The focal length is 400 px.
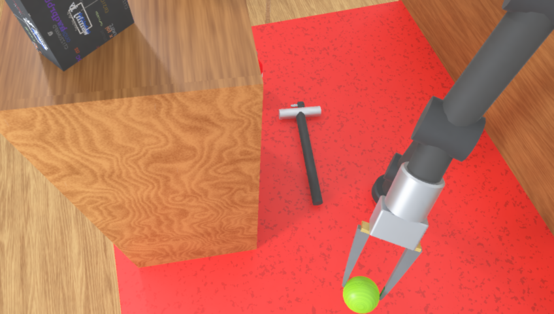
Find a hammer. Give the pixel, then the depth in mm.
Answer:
[306, 146], 996 mm

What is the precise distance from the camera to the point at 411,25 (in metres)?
1.264

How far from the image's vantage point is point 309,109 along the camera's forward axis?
3.444 feet

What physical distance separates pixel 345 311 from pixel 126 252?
0.460 metres

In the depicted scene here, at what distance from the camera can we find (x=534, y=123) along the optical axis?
3.024 feet

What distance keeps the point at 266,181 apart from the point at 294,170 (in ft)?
0.246

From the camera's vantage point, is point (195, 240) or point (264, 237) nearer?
point (195, 240)

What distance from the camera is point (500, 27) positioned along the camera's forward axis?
0.432 metres

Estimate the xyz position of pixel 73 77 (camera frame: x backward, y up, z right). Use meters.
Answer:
(-0.380, 0.076, -0.194)

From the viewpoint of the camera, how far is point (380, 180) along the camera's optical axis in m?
0.950

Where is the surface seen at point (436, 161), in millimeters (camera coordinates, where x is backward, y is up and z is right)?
(-519, -6, 208)

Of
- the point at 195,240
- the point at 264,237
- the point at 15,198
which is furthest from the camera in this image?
the point at 15,198

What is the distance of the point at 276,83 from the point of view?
44.07 inches

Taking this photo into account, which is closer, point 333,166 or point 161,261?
point 161,261

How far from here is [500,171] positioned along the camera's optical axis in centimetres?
102.2

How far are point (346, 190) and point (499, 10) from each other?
55.8 centimetres

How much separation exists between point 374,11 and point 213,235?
921 millimetres

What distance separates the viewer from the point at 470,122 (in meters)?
0.485
